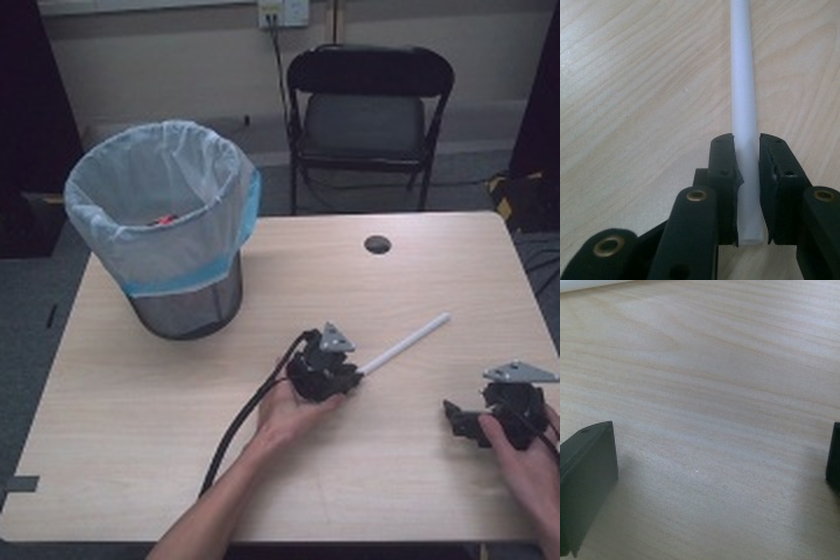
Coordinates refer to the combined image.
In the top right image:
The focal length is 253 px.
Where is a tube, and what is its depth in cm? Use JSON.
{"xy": [744, 88], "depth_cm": 13.1}
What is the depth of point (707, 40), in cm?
15.3
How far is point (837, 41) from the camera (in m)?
0.16
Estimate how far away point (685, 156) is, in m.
0.12
